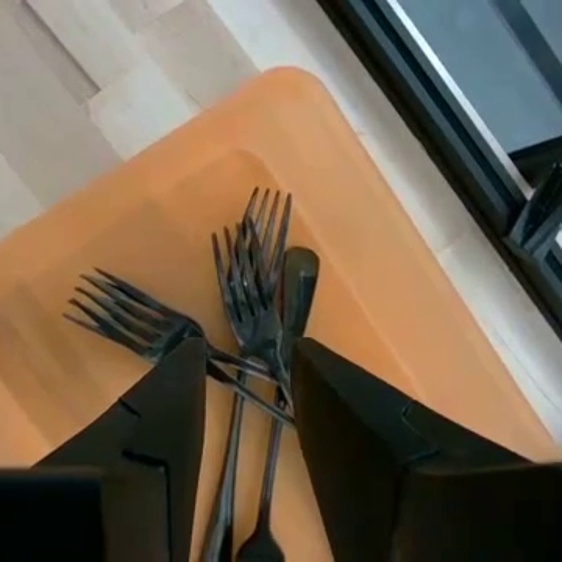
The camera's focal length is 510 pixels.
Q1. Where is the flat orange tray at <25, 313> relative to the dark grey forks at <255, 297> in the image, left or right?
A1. Left

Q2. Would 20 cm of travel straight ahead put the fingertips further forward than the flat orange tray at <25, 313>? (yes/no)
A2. Yes

